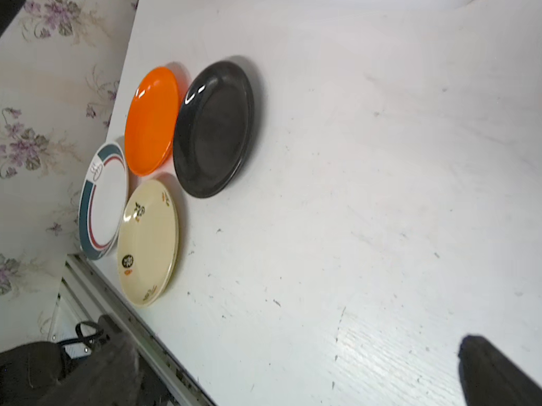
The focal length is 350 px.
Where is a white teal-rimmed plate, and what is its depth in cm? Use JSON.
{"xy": [103, 200], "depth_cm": 60.0}
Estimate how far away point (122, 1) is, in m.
0.700
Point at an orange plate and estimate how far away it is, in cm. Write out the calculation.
Pixel: (152, 122)
Endpoints: (140, 176), (164, 67)
Size in the image = sqrt((164 - 140)^2 + (176 - 67)^2) = 112 px
True size: about 15.1 cm
Distance = focal length * true size / size in the image = 350 * 15.1 / 112 = 47.2 cm
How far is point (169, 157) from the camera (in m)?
0.488
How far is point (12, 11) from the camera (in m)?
0.236
